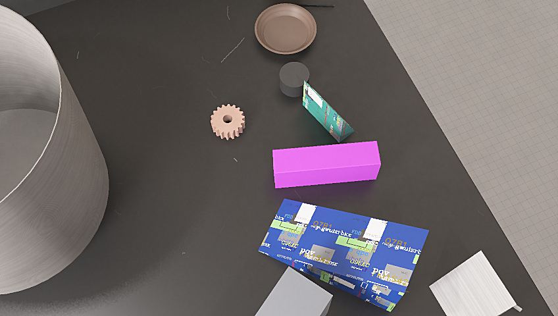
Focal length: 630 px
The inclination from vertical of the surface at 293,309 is 90°.
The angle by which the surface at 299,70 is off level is 0°.
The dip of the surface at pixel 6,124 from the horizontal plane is 0°.
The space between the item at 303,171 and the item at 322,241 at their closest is 1.3 cm.
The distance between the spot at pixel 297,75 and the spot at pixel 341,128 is 9.4 cm.
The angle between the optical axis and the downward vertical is 25°.
